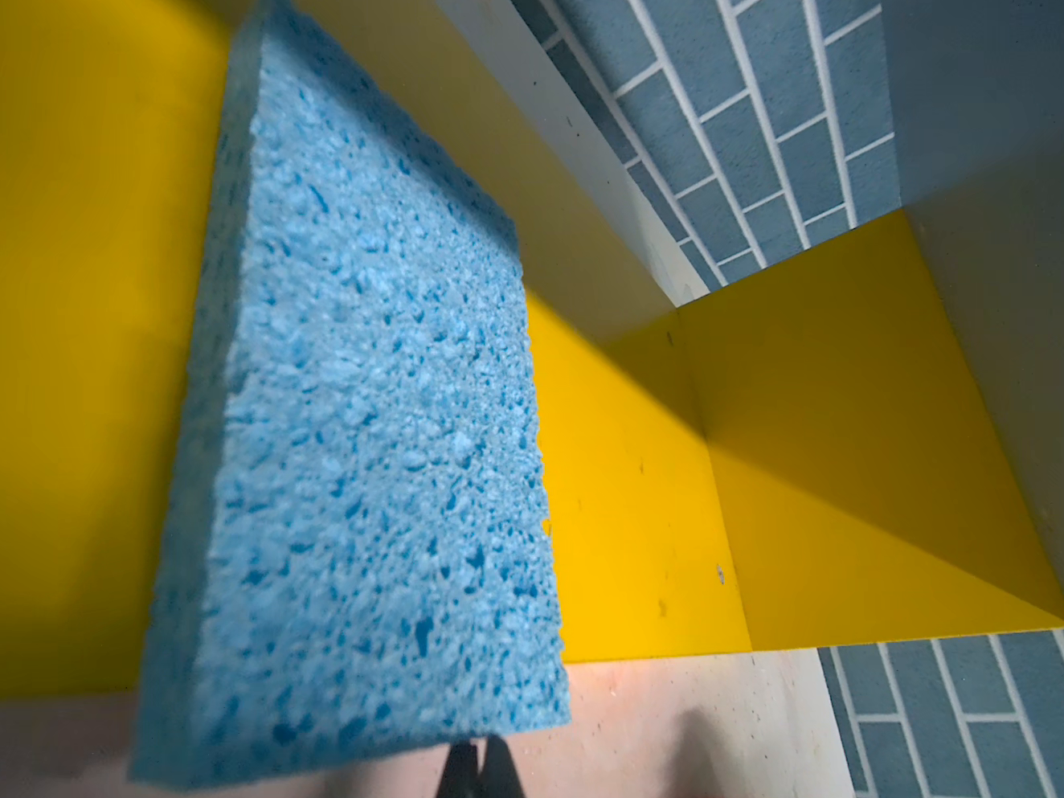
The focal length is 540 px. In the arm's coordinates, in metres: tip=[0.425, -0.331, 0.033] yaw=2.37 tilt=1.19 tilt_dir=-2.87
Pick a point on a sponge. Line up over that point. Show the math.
Sponge: at (353, 631)
Where the gripper would land: (383, 762)
Offset right in the picture ≈ -0.036 m
Offset up in the picture ≈ 0.015 m
Picture right, in the arm's axes = (cos(yaw), sin(yaw)) = (cos(2.37), sin(2.37)) = (-0.717, 0.697)
Picture up, in the arm's axes = (-sin(yaw), cos(yaw)) = (-0.697, -0.717)
Move = offset right × picture right + offset up × picture up = -0.036 × (-0.717, 0.697) + 0.015 × (-0.697, -0.717) = (0.015, -0.036) m
New position = tip + move = (0.425, -0.331) + (0.015, -0.036) = (0.440, -0.367) m
Length of the move = √(0.015² + (-0.036)²) = 0.039 m
Lined up before the move (within 0.02 m)? 0.039 ≥ 0.02, so no
